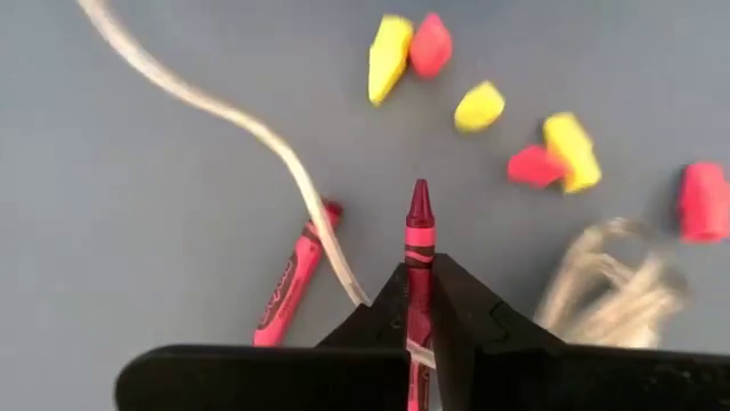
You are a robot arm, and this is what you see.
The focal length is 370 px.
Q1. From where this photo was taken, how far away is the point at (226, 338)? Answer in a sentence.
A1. Relative to the camera, the point at (226, 338) sits at a depth of 128mm.

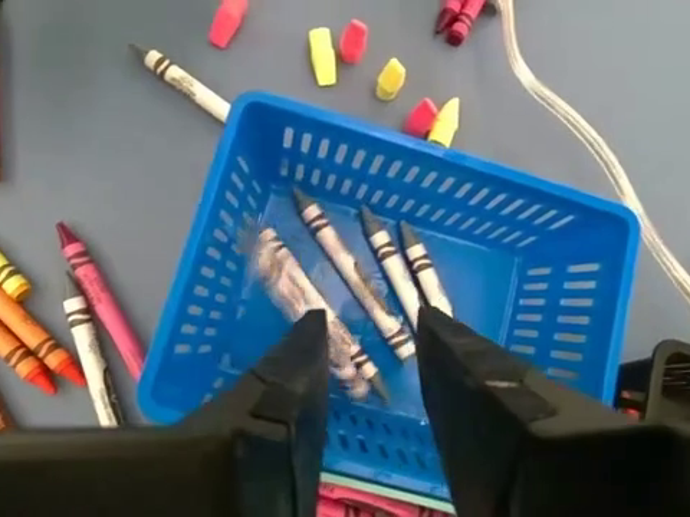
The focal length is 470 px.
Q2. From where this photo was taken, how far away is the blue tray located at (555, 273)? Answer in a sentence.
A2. Relative to the camera, the blue tray located at (555, 273) sits at a depth of 198mm.

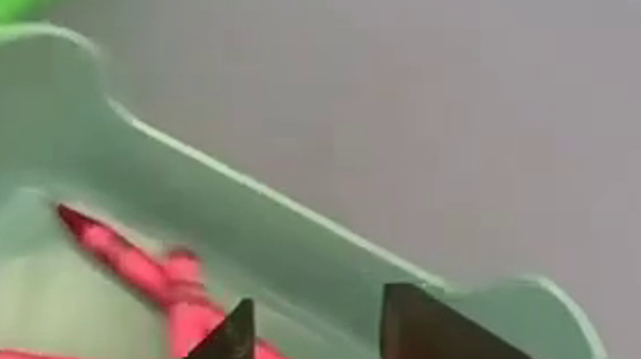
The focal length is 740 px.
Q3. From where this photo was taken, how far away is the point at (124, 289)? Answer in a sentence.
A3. Relative to the camera, the point at (124, 289) sits at a depth of 191mm.

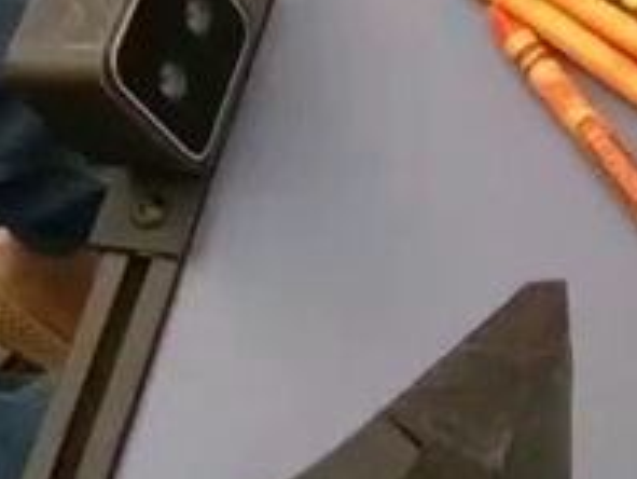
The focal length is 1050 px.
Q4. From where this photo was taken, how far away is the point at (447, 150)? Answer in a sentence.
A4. Relative to the camera, the point at (447, 150) sits at a depth of 265mm.

